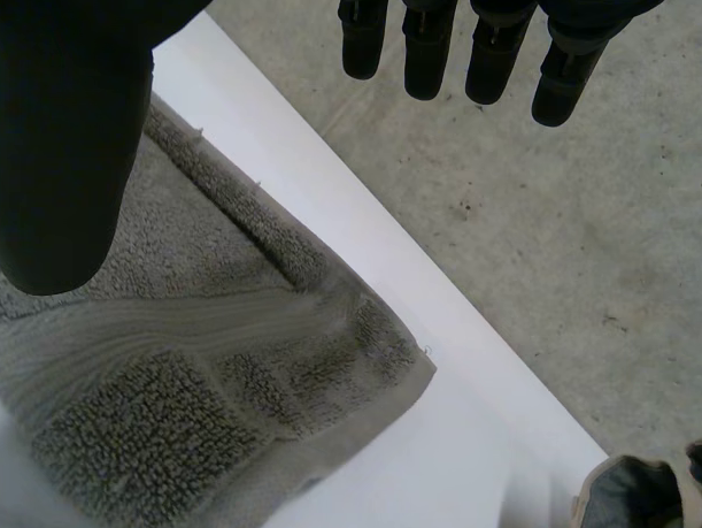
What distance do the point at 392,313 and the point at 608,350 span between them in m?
0.35

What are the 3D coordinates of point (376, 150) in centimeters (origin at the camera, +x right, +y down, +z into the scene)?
(3.3, -15.0, 59.6)

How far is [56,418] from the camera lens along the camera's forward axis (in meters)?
0.13

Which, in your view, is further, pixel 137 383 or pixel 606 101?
pixel 606 101

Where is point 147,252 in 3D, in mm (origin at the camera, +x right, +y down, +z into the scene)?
(-96, -5, 211)

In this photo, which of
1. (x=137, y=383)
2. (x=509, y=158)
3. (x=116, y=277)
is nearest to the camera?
(x=137, y=383)

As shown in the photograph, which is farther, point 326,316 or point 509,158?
point 509,158

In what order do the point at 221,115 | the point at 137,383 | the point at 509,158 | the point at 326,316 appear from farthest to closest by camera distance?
the point at 509,158 → the point at 221,115 → the point at 326,316 → the point at 137,383

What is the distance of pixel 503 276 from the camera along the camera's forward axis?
0.56 metres

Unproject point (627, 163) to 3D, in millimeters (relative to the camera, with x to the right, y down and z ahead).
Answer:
(294, -106, 481)

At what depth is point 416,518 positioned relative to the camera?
236mm

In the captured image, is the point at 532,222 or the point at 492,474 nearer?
the point at 492,474

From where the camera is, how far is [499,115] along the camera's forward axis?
52.7cm

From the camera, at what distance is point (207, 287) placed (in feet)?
0.76

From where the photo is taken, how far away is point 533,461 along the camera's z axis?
37.6 cm

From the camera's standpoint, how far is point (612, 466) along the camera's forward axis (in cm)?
23.1

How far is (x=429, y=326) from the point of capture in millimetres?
425

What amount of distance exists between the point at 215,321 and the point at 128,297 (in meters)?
0.04

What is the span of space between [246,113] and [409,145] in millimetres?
207

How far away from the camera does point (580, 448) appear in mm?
488

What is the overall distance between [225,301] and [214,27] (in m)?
0.57

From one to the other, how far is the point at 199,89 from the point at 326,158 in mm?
176

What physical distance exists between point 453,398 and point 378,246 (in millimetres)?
183
